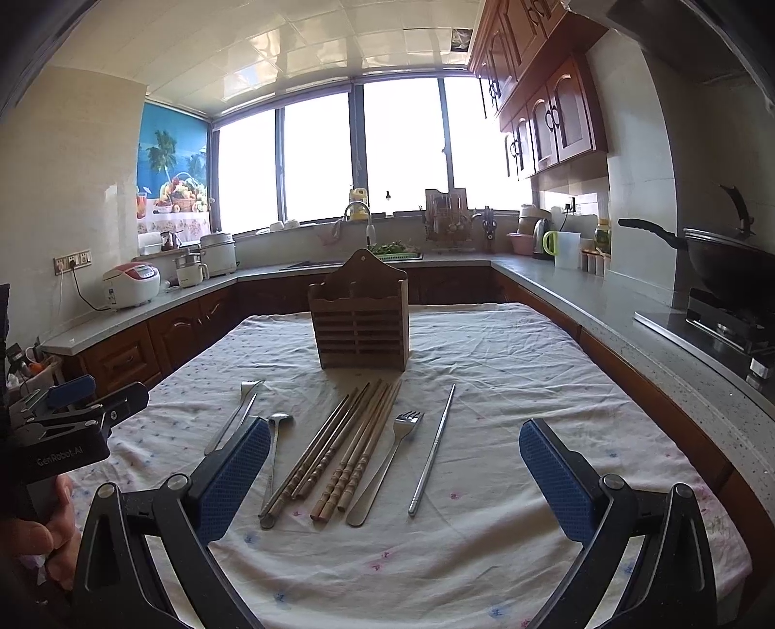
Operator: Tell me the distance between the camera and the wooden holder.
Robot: 44.7 cm.
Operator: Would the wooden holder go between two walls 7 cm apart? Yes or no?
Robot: No.
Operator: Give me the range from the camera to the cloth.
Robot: 43.4 cm.
